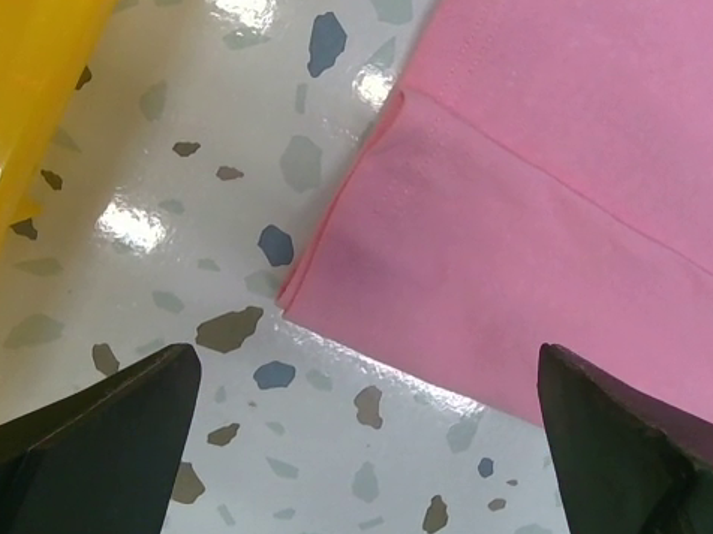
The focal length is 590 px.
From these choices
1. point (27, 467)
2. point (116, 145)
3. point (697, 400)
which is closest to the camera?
point (27, 467)

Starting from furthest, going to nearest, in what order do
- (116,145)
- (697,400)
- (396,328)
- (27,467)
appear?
(697,400), (396,328), (116,145), (27,467)

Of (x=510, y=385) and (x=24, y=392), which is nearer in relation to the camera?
(x=24, y=392)

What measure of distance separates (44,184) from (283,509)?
15.5cm

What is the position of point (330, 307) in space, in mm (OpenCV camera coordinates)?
(-10, 15, 226)

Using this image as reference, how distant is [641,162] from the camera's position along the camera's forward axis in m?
0.226

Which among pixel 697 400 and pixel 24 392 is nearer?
pixel 24 392

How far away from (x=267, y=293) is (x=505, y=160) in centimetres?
10.3

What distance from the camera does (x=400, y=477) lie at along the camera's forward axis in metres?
0.249

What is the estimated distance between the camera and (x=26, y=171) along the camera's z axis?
149 mm

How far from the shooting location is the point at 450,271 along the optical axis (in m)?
0.228

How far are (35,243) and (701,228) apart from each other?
0.259 meters

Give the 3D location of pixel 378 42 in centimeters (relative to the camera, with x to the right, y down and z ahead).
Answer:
(0.8, -7.9, 20.4)

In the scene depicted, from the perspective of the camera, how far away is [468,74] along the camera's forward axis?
0.210 m

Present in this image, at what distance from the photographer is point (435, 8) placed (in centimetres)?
20.3

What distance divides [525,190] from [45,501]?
0.187m

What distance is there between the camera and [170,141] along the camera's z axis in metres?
0.204

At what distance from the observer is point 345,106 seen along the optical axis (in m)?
0.208

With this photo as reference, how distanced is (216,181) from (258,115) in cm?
2.7

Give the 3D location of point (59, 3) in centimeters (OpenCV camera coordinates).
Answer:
(-6.6, -5.9, 13.4)

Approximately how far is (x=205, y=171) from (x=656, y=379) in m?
0.210

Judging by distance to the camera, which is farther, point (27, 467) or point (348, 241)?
point (348, 241)

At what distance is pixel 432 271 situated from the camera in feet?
0.746
